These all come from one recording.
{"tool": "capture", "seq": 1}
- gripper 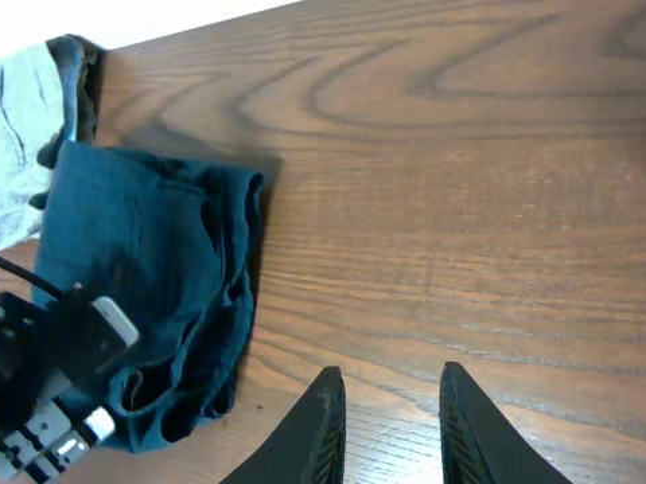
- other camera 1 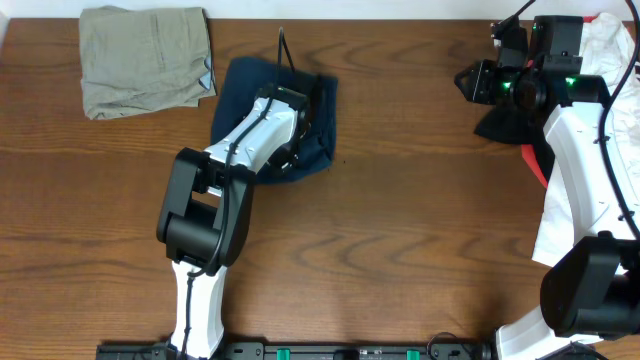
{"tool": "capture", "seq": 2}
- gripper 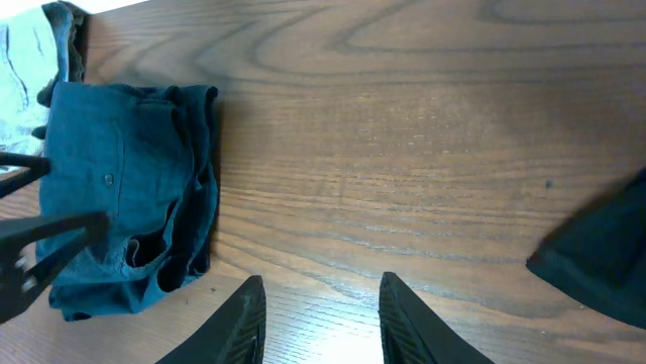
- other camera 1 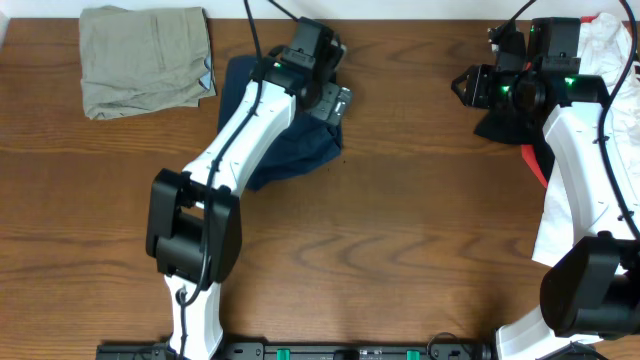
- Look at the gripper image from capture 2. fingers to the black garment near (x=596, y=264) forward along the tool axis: 9.8 cm
